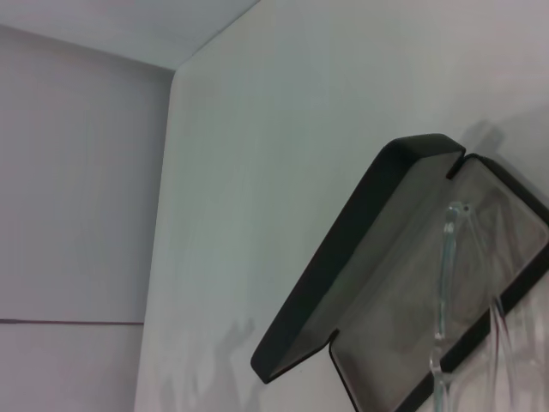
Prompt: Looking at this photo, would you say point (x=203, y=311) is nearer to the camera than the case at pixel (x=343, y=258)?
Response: Nope.

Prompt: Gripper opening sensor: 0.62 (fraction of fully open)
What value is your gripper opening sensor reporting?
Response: 0.62 of fully open

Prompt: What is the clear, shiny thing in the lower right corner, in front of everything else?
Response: It looks like my own transparent gripper fingers.

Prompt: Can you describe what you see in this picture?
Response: An open black case with a grey lining lies on a white surface, with clear, see-through gripper fingers in front of it at the lower right.

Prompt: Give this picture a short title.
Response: Open black case on white surface

